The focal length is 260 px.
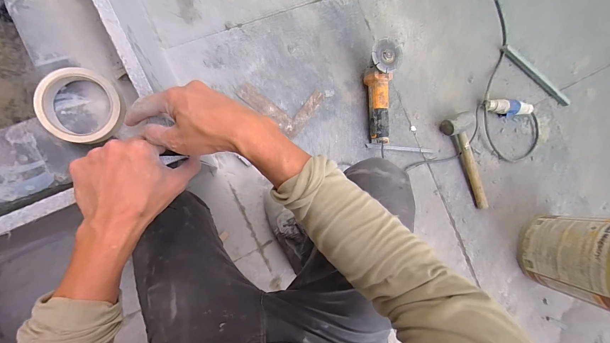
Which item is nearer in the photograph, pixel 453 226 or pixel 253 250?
pixel 253 250

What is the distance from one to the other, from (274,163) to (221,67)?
0.60 m

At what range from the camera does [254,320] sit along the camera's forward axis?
394 millimetres

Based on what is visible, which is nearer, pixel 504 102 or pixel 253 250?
pixel 253 250

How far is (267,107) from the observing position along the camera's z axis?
770 millimetres

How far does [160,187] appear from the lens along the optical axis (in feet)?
1.02

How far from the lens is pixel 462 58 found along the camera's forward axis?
3.124 ft

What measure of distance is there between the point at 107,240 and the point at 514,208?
1215mm

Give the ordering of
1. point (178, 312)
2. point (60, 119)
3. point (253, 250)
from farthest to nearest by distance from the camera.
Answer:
1. point (253, 250)
2. point (178, 312)
3. point (60, 119)

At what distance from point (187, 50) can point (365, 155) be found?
597 mm

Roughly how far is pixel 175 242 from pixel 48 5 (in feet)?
1.27

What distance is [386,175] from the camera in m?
0.33

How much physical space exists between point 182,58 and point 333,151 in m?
0.50

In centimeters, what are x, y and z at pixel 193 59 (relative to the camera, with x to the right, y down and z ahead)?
(-30.6, -30.8, 72.5)

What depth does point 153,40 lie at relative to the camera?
0.68m

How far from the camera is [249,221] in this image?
75.0 cm

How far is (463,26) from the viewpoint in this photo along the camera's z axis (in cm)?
96.7

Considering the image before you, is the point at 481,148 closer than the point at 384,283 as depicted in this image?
No

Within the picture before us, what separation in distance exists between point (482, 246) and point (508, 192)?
23.8cm

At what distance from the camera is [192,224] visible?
50.6 cm

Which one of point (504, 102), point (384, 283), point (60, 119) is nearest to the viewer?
point (384, 283)

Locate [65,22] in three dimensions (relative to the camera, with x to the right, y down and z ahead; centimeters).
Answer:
(-33.5, -20.9, 37.0)

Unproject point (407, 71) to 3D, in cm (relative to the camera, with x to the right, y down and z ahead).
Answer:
(34.2, -33.5, 88.2)
